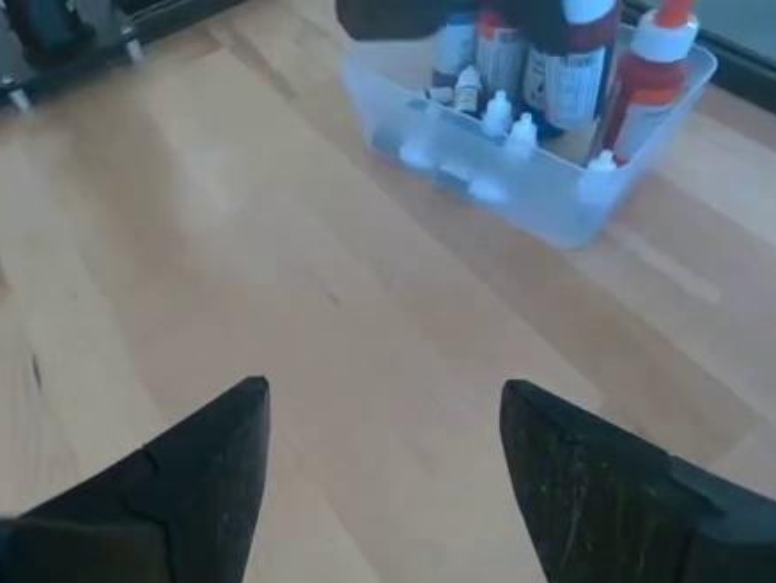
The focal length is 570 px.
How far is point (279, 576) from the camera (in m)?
0.249
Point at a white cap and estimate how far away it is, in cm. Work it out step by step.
Location: (661, 43)
Endpoints: (635, 32), (692, 43)
Apparent size = √((692 − 635)² + (43 − 32)²) = 58 px
Actual size ≈ 2.8 cm
Distance from the camera = focal length × actual size ÷ apparent size = 570 × 2.8 ÷ 58 = 27.5 cm
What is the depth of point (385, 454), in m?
0.275
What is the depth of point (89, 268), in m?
0.367
